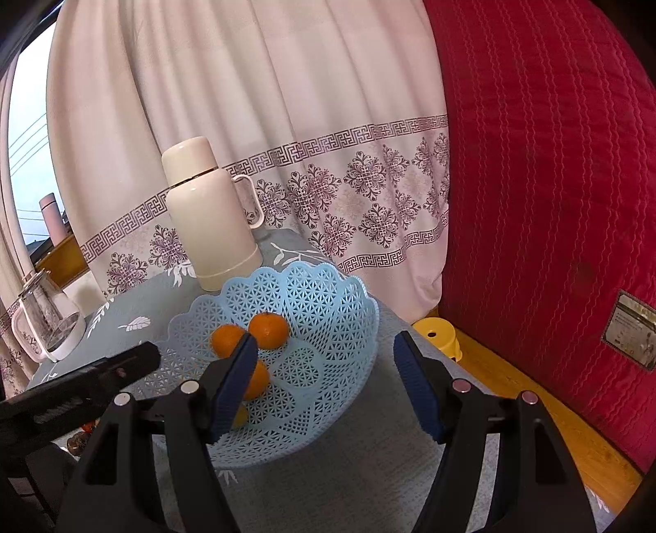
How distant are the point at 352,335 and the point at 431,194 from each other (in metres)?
0.79

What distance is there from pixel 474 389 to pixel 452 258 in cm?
103.8

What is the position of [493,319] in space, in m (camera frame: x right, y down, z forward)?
(0.677, 0.199, 0.841)

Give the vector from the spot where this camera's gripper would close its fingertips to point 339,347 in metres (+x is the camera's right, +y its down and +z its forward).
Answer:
(0.011, 0.030, 0.080)

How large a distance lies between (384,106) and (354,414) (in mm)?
801

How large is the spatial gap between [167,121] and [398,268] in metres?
0.83

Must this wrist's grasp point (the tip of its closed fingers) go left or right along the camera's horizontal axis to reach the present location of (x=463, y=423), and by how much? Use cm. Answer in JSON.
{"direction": "right", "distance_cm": 3.9}

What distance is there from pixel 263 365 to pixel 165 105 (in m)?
0.64

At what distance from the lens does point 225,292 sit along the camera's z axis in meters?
0.27

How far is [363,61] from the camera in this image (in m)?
0.56

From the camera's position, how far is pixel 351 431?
14.5cm

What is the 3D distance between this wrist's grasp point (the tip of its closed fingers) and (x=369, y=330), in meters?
0.05

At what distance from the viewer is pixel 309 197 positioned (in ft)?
1.98

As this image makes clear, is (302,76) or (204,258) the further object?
(302,76)

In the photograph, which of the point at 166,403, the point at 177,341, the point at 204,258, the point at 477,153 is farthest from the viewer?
the point at 477,153

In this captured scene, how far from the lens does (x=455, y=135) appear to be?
30.71 inches

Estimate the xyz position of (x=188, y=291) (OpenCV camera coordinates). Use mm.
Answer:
(-249, 39, 411)

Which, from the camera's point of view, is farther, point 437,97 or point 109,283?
point 437,97

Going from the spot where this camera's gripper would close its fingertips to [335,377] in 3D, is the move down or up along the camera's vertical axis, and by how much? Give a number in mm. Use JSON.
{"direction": "down", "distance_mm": 47}

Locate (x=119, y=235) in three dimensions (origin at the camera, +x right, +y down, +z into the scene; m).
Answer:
(-0.536, -0.090, 0.492)

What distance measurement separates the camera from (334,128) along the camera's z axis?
63.3 cm

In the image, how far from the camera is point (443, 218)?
0.91 metres

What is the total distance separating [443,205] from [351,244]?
430mm

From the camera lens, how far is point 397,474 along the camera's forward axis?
0.11 m

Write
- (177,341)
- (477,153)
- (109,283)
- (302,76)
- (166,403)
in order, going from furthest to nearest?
(477,153) → (302,76) → (109,283) → (177,341) → (166,403)

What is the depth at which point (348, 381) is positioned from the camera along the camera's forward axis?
16.6 centimetres

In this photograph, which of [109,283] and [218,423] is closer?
[218,423]
